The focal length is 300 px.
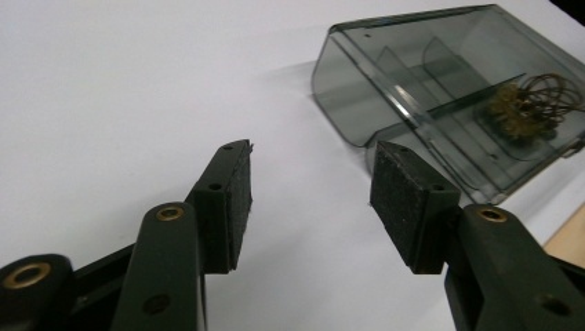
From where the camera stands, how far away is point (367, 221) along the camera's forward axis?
0.165m

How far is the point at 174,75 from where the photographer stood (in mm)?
184

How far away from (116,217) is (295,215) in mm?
83

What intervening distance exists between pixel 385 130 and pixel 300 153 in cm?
5.0

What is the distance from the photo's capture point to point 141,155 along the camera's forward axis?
0.493ft

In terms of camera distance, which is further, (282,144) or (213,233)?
(282,144)

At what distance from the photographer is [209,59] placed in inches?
7.82

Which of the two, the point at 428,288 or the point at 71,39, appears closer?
the point at 428,288

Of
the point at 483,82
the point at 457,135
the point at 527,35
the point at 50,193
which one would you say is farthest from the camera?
the point at 483,82

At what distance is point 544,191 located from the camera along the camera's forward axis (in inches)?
8.52

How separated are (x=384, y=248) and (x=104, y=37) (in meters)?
0.207

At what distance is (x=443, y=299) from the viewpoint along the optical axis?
0.495ft

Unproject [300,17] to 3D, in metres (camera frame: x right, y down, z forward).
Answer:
(0.006, -0.127, 0.254)

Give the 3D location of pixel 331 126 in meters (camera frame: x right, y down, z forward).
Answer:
(0.026, -0.026, 0.195)

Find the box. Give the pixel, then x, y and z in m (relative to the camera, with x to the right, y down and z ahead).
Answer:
(442, 88), at (0.125, -0.064, 0.248)

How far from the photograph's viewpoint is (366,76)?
0.515 feet

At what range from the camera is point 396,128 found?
0.497 ft

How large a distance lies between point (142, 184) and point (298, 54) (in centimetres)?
14.7
